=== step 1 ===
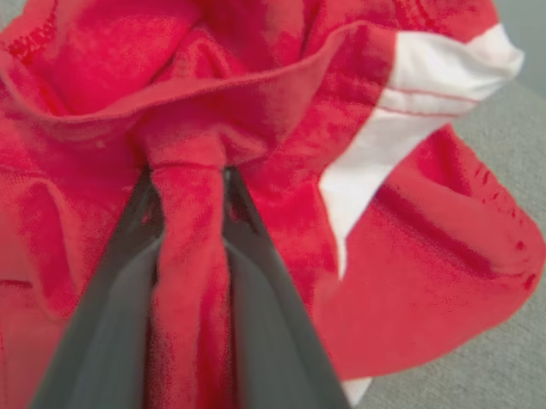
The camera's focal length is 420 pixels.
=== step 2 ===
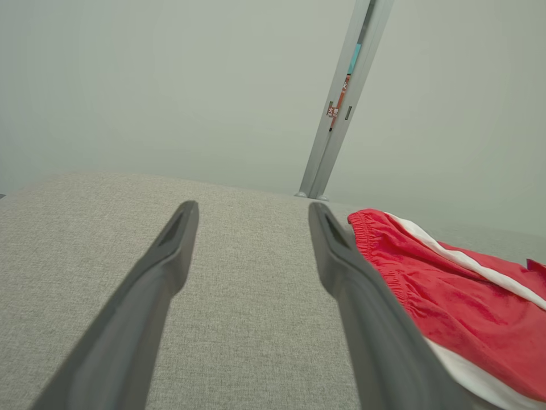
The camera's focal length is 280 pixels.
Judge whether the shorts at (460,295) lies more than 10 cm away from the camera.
Yep

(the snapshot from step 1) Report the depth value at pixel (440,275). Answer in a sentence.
The camera is 16.4 cm from pixel (440,275).

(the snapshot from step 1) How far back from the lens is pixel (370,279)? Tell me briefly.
15.6 cm or so.

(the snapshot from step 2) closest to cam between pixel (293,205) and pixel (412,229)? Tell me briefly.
Pixel (412,229).

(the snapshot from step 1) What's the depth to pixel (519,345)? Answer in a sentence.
It's 19.6 cm away.

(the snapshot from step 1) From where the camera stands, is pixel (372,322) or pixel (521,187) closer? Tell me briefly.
Pixel (372,322), it seems.

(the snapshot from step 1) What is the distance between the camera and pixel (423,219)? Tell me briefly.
Roughly 15.8 cm.

